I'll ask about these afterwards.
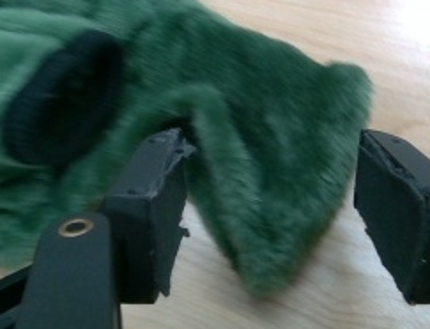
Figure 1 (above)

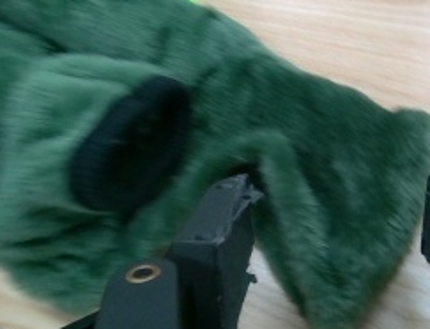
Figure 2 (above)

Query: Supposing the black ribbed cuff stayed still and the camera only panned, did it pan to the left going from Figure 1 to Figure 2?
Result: Yes
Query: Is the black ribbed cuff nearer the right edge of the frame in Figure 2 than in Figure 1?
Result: Yes
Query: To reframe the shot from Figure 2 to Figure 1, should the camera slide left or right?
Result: Right
